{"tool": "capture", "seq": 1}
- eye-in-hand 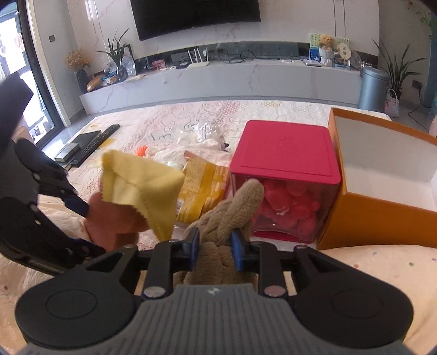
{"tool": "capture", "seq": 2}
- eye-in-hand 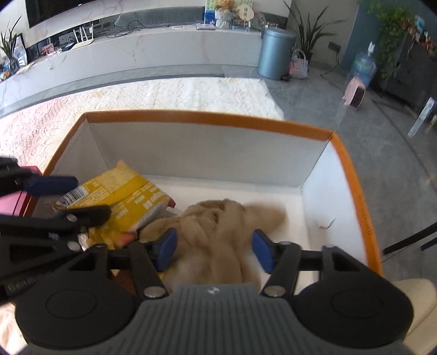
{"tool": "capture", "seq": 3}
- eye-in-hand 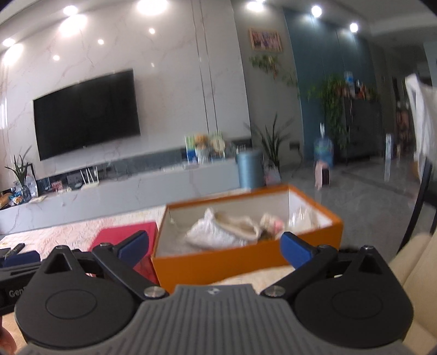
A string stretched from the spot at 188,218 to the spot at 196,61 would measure 195.3 centimetres.
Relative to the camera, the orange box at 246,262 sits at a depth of 25.9 centimetres.
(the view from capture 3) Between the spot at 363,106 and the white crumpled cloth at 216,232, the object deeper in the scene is the spot at 363,106.
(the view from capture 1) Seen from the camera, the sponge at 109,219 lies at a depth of 17.9 centimetres.
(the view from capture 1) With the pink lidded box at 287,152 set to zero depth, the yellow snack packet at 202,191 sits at 7.9 centimetres.
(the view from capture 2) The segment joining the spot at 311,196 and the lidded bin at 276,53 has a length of 137.8 centimetres.
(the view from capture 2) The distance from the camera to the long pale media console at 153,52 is 128.1 centimetres.
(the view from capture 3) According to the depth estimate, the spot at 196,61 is 184.7 centimetres from the camera.
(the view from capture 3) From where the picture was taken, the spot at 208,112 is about 202.9 centimetres away.
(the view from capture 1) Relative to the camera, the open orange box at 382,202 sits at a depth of 14.8 centimetres.
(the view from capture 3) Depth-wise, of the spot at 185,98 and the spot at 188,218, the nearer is the spot at 188,218.
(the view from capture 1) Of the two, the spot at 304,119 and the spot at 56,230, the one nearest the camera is the spot at 56,230.
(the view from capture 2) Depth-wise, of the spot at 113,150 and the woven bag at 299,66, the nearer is the spot at 113,150.
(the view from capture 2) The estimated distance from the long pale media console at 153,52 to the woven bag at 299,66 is 114.9 centimetres.
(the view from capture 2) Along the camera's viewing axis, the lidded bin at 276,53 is 120.0 centimetres out.
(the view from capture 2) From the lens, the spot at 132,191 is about 18.8 centimetres away.
